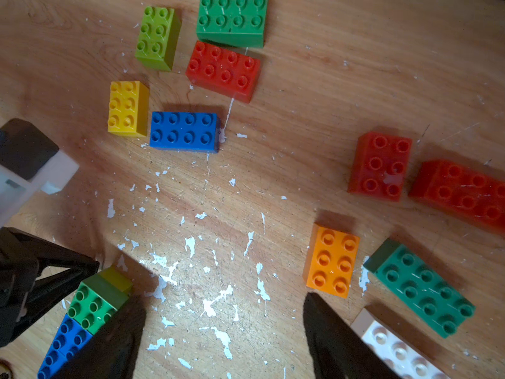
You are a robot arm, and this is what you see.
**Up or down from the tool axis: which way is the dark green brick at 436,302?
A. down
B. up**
A. down

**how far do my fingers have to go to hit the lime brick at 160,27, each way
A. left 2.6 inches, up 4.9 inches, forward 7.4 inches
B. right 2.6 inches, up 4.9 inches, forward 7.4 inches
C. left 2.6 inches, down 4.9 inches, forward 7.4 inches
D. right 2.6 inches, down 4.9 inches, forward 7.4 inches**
A. left 2.6 inches, up 4.9 inches, forward 7.4 inches

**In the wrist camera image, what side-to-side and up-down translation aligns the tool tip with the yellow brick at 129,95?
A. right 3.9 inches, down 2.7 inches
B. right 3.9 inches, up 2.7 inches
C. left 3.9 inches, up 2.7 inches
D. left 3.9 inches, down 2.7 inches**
C. left 3.9 inches, up 2.7 inches

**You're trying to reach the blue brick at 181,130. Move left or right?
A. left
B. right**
A. left

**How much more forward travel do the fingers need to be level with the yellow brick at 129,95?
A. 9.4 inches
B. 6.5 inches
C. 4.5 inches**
B. 6.5 inches

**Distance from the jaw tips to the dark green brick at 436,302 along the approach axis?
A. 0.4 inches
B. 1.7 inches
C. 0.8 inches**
B. 1.7 inches

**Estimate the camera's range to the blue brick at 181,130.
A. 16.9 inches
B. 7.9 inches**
B. 7.9 inches

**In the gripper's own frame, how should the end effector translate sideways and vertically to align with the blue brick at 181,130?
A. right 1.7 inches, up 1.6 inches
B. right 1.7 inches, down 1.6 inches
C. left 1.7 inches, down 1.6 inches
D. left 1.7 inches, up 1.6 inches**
D. left 1.7 inches, up 1.6 inches

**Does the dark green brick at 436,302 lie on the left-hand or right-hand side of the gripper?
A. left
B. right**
B. right

